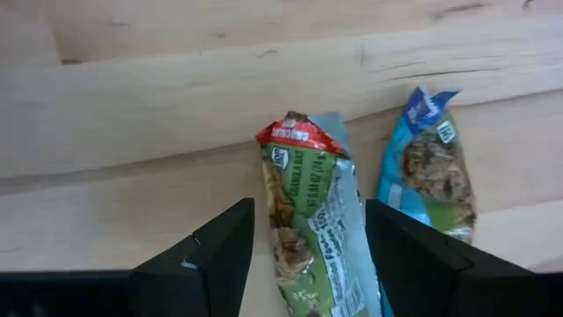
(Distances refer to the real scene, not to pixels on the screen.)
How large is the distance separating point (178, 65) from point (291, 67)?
4.3 centimetres

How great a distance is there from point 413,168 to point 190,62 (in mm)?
93

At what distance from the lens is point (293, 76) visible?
0.113 meters

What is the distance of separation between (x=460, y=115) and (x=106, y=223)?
0.521ft

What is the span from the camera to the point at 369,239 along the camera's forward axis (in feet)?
0.322

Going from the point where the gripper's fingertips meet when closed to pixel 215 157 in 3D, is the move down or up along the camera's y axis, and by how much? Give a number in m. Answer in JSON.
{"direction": "up", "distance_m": 0.021}

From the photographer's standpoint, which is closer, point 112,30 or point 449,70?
point 112,30

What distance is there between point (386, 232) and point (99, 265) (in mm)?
116

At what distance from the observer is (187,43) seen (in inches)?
4.13

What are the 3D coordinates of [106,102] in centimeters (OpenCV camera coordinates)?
(-6.7, -2.2, 10.6)

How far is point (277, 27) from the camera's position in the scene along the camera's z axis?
0.354ft

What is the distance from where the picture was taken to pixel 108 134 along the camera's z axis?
0.108 meters

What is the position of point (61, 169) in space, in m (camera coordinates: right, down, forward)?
(-0.086, 0.003, 0.109)

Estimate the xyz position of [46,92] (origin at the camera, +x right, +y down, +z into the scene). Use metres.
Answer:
(-0.086, -0.025, 0.102)

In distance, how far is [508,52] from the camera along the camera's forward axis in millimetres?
123

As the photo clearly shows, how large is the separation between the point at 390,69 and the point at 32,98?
5.37 inches

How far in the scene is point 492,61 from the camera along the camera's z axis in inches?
4.83

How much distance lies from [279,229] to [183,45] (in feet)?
0.253

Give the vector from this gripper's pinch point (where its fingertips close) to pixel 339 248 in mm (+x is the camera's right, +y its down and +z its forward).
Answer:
(11, 15, 1)

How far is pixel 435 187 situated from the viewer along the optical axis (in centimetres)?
11.0

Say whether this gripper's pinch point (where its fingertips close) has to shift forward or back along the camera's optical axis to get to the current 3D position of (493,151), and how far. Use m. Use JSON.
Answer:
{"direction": "forward", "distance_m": 0.023}

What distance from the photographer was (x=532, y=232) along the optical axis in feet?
0.480

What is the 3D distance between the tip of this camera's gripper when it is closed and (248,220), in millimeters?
28
